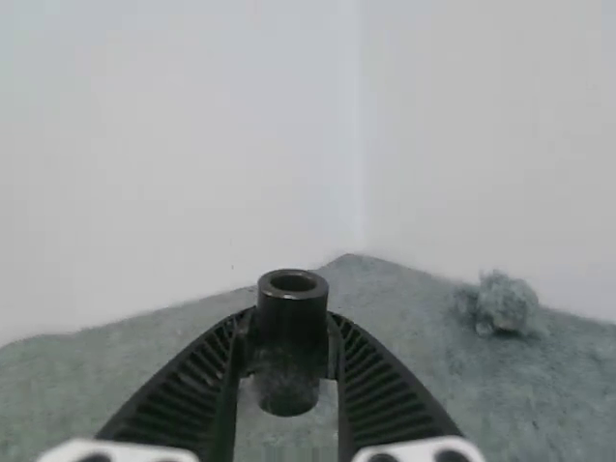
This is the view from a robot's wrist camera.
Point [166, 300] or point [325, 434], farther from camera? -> point [166, 300]
